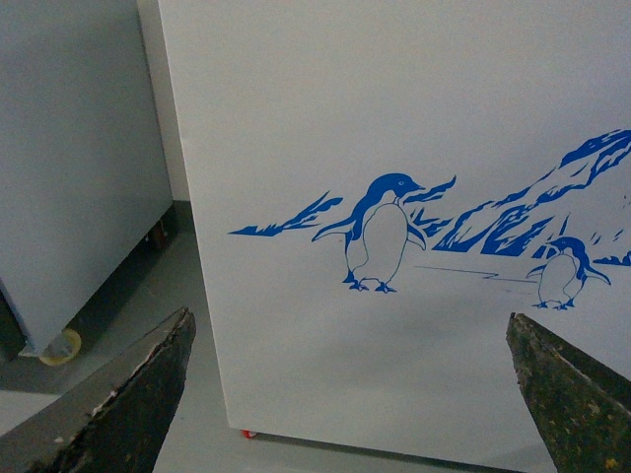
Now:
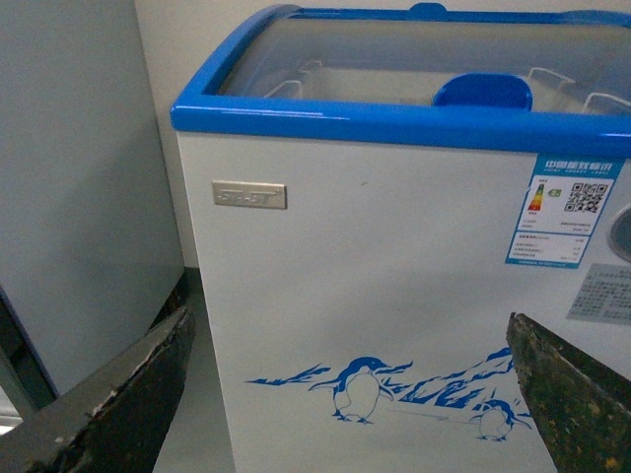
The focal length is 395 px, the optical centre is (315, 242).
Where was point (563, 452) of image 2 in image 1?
on the gripper
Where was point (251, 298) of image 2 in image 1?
[255, 324]
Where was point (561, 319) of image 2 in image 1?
hidden
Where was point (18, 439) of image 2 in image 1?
on the gripper
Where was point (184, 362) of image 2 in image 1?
on the gripper
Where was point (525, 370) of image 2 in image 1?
on the gripper
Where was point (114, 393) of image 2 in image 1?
on the gripper
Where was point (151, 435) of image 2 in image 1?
on the gripper
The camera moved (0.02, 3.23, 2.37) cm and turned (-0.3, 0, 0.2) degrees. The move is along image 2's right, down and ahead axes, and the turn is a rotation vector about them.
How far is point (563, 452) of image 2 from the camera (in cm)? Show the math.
In image 1: it moves with the camera, so can't triangulate
Depth by eye ≈ 8.1 cm
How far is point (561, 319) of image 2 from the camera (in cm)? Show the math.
In image 1: hidden, so can't triangulate
Depth by eye ≈ 38.4 cm
